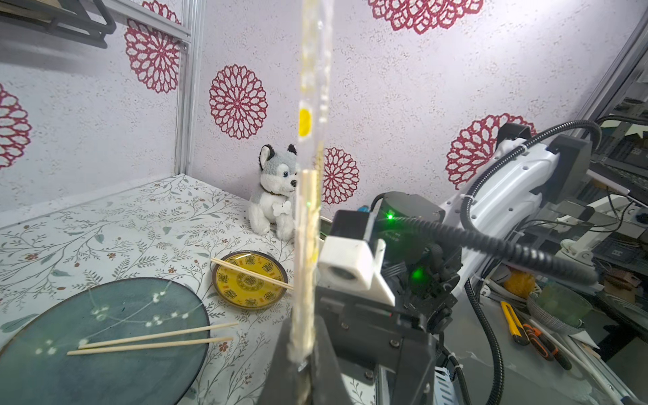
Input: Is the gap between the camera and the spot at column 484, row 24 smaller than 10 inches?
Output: no
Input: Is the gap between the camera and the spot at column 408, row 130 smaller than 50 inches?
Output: yes
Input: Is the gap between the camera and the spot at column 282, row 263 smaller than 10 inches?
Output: no
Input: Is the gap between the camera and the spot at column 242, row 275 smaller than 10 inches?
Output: no
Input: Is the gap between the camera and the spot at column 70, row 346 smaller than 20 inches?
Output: yes
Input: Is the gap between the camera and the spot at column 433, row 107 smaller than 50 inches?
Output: yes
